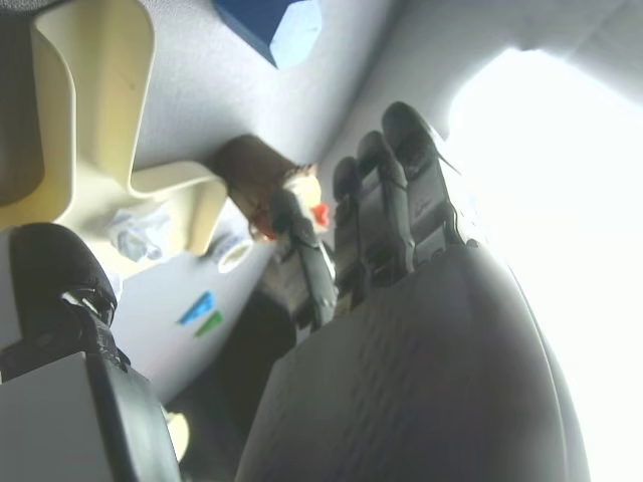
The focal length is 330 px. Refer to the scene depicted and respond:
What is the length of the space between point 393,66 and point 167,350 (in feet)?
1.341

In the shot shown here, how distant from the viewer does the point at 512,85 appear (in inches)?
10.31

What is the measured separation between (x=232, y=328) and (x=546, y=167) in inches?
21.43

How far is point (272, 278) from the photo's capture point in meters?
0.552

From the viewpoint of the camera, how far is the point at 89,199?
0.523ft

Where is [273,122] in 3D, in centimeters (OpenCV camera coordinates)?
(-5.3, -10.1, 24.8)

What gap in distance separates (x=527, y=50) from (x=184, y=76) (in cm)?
24.4

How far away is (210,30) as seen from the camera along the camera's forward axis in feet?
0.508

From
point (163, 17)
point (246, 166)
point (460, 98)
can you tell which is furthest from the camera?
point (460, 98)

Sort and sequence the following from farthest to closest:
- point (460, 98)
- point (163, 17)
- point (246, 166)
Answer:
point (460, 98) → point (246, 166) → point (163, 17)

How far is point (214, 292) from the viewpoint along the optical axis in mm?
404

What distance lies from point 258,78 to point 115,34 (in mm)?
96

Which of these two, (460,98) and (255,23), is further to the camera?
(460,98)

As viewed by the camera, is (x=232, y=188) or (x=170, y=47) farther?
(x=232, y=188)

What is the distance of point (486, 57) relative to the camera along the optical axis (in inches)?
10.43

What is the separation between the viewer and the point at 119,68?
12.4 cm

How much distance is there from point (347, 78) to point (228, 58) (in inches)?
5.65

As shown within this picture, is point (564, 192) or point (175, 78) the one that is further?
point (564, 192)

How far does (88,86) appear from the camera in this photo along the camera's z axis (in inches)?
4.95

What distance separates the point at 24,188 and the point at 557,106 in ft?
1.076

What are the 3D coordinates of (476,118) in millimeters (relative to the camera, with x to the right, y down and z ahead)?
(115, -119, 287)

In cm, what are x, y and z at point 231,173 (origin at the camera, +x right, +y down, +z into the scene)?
(-7.3, -5.4, 21.5)

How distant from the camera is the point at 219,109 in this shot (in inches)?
7.66
